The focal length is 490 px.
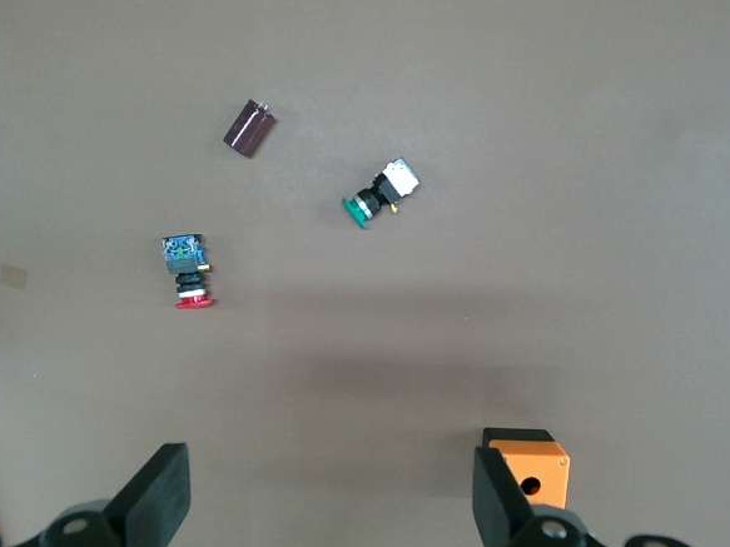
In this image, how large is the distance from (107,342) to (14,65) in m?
0.31

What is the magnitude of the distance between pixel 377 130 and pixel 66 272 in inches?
14.96

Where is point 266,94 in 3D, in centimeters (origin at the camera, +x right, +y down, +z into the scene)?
(-10.4, -18.9, 51.2)

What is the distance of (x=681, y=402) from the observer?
0.55 meters

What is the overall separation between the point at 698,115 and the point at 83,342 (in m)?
0.72

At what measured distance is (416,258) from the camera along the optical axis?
0.53 metres

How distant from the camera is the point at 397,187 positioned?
0.50 meters

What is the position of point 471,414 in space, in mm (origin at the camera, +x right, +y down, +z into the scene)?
(123, 164, 558)

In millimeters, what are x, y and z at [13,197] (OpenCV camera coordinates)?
(-387, -84, 531)

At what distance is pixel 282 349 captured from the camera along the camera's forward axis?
0.55 m

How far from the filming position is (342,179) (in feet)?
1.72

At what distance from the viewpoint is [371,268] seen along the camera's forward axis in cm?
53.6

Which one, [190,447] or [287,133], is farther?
[190,447]

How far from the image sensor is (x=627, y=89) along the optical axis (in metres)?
0.51

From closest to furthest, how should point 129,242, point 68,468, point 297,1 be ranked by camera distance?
point 297,1, point 129,242, point 68,468

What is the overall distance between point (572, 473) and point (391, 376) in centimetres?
24.8

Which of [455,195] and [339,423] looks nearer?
[455,195]

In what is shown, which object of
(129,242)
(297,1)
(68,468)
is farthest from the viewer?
(68,468)

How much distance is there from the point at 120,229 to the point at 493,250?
0.41 metres

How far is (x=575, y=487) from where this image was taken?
568mm

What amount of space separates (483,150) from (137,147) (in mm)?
372

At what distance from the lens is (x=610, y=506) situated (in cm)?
57.0
